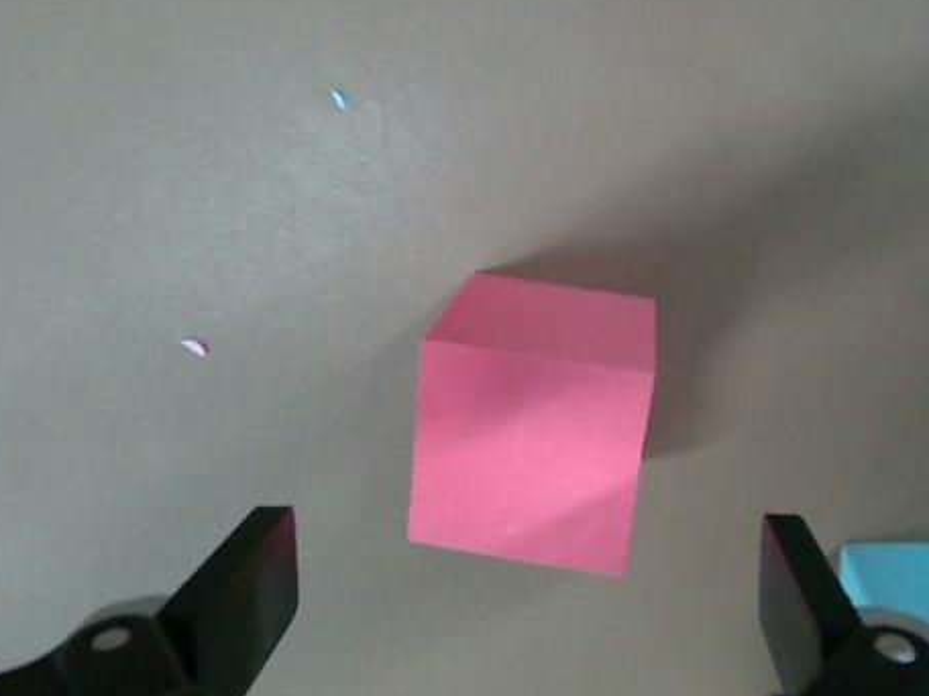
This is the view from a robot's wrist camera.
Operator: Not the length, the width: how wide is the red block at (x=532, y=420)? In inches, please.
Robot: Looks like 2.3in.
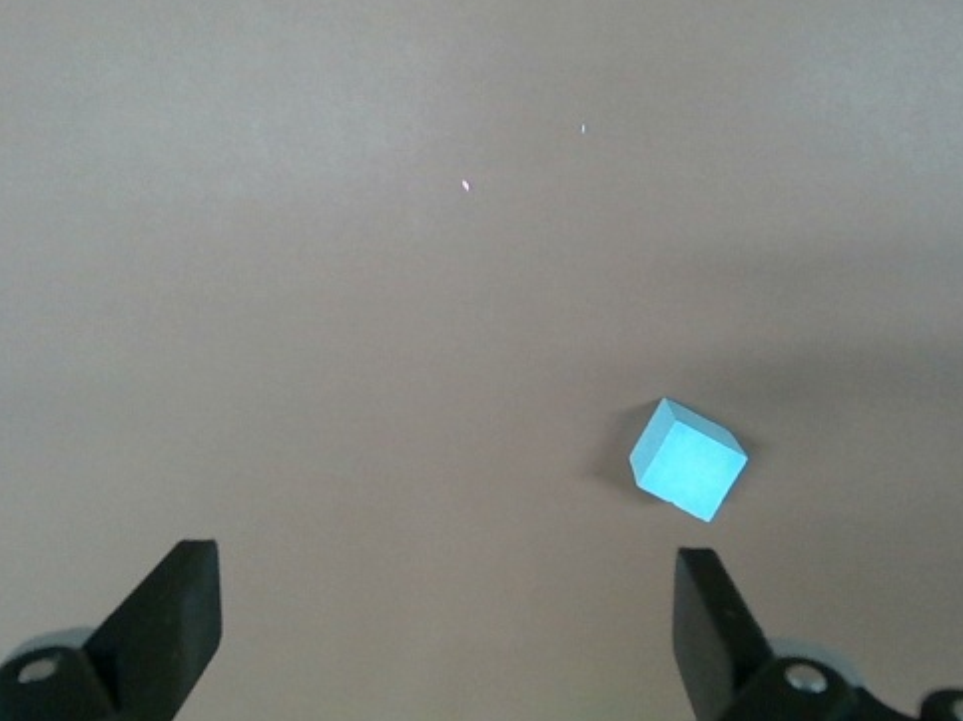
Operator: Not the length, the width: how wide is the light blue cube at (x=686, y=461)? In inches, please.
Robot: Looks like 3.2in.
